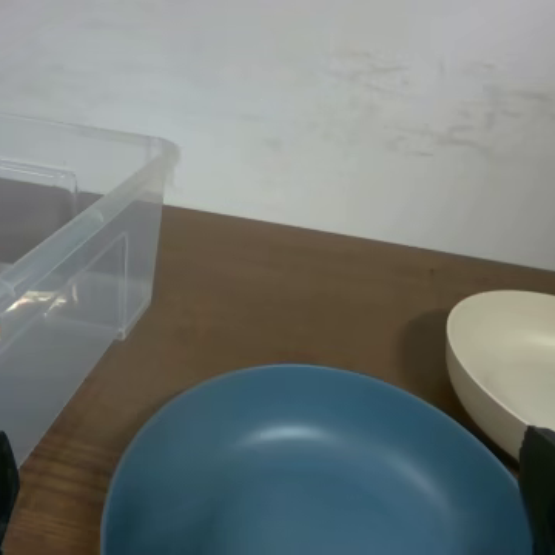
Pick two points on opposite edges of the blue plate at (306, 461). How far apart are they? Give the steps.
Actual size: about 19.4 cm
Opposite edges: (121, 459), (498, 459)
Size in pixels = 498 - 121 = 377 px
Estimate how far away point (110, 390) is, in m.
0.345
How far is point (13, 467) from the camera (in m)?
0.097
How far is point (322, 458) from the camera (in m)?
0.311
